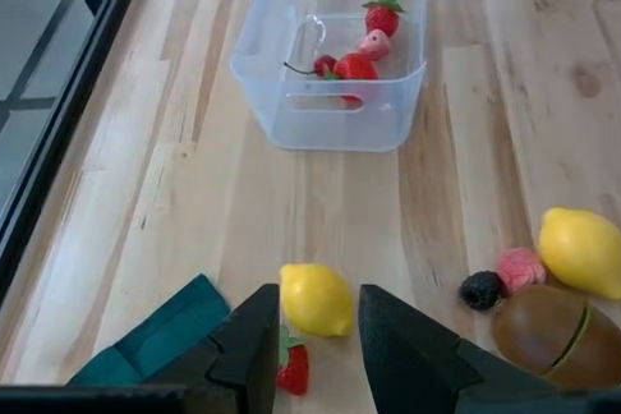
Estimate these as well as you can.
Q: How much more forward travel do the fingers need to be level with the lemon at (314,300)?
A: Roughly 0.133 m ahead of the tips.
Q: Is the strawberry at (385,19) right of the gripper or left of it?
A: The answer is right.
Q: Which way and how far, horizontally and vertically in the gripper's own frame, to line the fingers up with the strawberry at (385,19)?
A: The gripper should go 0.078 m right and 0.112 m up.
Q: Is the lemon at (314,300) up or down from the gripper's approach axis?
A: For pointing at the lemon at (314,300), the required vertical shift in the end effector's frame is down.
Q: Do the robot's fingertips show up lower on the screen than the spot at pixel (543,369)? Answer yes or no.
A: No.
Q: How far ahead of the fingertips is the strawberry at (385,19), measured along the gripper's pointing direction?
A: Around 0.332 m to go.
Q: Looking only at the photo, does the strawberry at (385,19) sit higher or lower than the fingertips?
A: In the photo, the strawberry at (385,19) appears higher than the fingertips.
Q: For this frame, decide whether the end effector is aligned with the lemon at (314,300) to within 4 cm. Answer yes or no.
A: no
